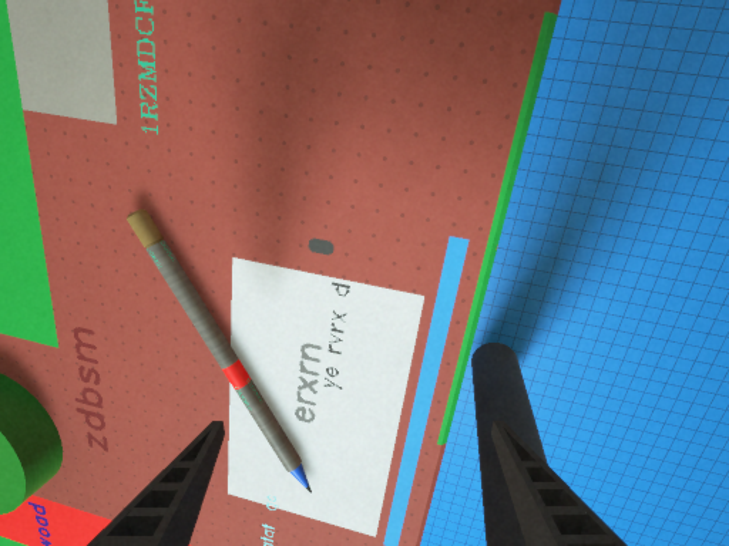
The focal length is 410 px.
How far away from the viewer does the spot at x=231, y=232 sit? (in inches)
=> 5.7 inches
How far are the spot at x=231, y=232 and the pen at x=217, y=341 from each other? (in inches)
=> 1.7 inches
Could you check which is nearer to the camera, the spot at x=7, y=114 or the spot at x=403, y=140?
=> the spot at x=403, y=140
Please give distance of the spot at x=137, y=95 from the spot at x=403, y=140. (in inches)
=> 3.5 inches
